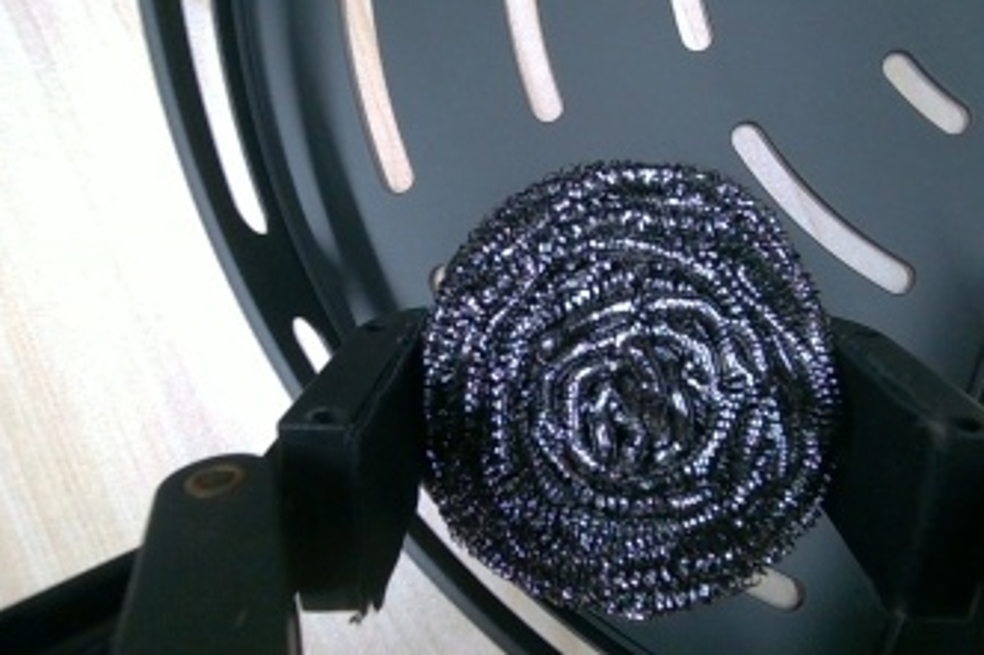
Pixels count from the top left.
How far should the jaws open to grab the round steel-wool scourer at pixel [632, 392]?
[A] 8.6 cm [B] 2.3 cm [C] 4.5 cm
C

